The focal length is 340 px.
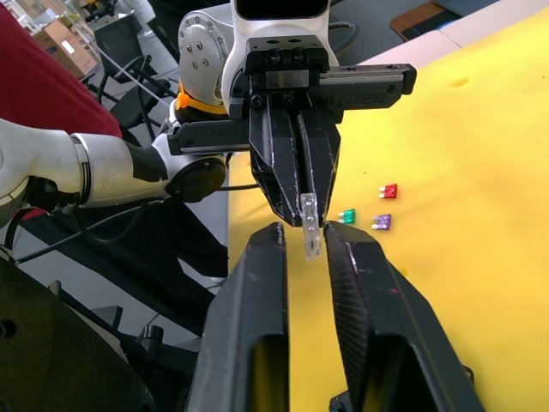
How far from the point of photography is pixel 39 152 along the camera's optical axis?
25.2 cm

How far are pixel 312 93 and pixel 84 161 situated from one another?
0.218 metres

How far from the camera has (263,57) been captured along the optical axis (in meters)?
0.144

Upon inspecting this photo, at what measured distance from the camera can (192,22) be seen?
0.862 feet

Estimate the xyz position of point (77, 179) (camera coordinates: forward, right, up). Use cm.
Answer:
(27.7, -16.1, 1.9)

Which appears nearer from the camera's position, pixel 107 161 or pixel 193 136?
pixel 193 136

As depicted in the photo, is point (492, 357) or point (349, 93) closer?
point (349, 93)

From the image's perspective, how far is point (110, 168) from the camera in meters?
0.296

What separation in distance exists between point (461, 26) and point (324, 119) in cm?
56.8

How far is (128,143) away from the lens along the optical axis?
32.6 cm

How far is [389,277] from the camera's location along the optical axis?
6.8cm

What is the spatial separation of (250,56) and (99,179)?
20.6cm

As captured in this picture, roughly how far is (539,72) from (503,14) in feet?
0.674

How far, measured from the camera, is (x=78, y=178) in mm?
277

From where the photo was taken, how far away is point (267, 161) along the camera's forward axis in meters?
0.126

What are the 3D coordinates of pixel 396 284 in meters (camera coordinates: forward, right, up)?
(0.067, 0.025, -0.017)

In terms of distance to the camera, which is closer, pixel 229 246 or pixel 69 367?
pixel 69 367
